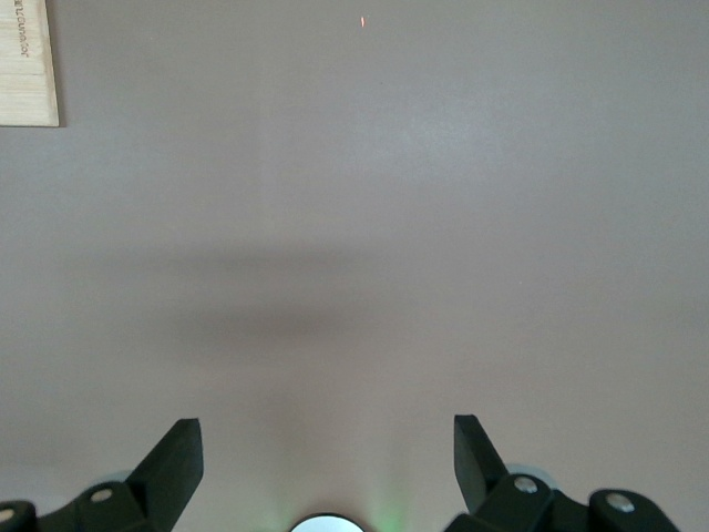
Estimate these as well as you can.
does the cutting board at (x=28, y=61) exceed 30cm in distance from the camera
yes
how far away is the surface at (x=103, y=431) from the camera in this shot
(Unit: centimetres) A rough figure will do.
~68cm
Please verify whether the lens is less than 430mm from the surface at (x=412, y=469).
no
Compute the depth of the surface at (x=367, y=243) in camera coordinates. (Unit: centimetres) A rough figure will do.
~61cm
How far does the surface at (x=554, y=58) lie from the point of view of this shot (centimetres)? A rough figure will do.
~56cm
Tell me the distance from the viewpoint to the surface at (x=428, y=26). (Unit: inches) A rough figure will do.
~22in
